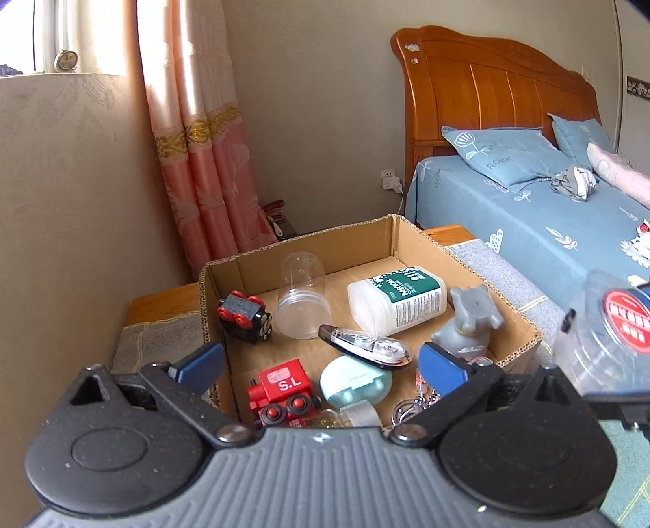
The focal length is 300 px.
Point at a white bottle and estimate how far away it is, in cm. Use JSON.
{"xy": [389, 303], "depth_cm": 26.5}
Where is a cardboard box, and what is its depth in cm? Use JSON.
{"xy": [357, 252], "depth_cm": 39.5}
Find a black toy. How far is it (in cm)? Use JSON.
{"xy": [244, 318], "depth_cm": 26.6}
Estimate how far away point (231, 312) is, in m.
0.276
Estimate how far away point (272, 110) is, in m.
1.140
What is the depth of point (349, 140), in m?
1.291
